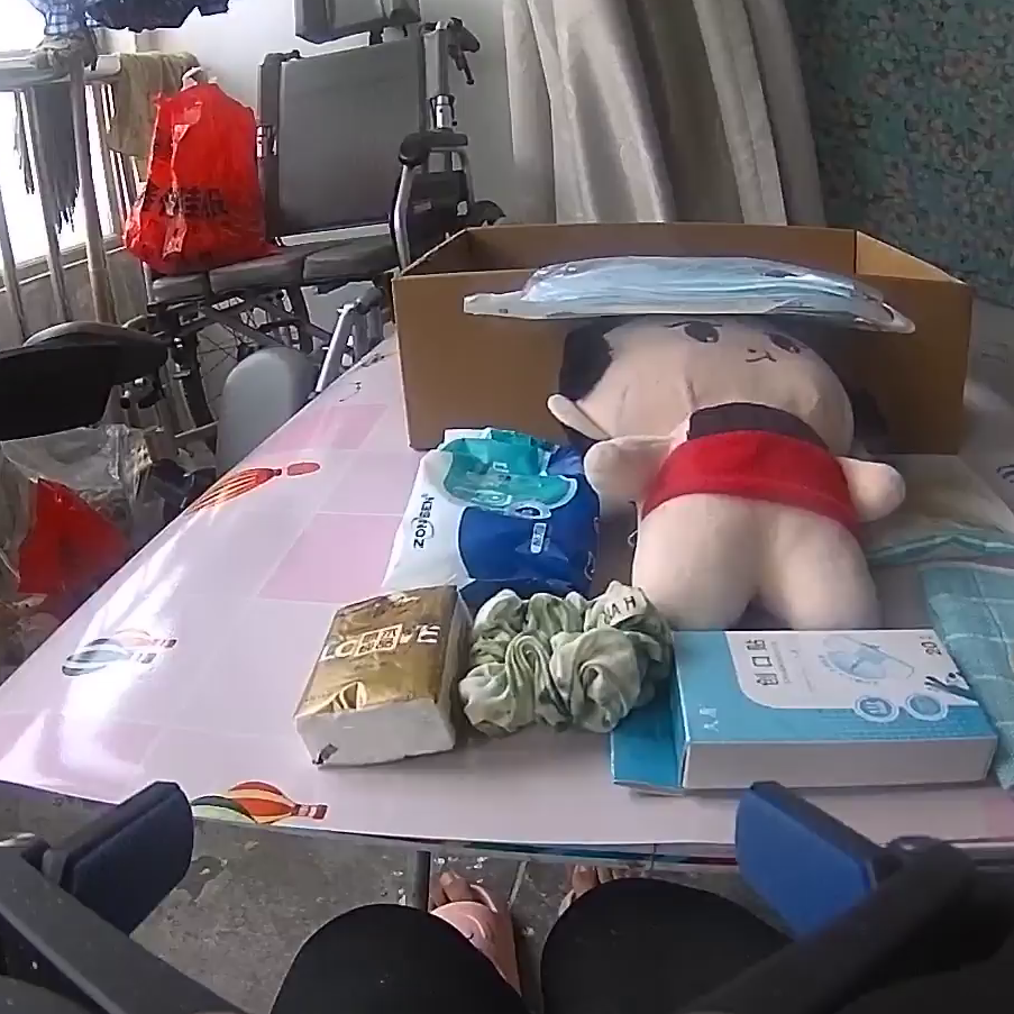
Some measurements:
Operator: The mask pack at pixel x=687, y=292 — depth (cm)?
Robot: About 38.7cm.
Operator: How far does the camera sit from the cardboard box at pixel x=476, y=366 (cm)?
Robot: The depth is 52.3cm.
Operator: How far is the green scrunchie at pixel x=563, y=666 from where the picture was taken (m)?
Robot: 0.279m, roughly.
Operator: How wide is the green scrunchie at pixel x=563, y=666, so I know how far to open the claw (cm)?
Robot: My estimate is 7.4cm.
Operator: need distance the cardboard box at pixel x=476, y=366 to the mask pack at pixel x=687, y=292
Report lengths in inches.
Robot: About 6.7in, straight-line.
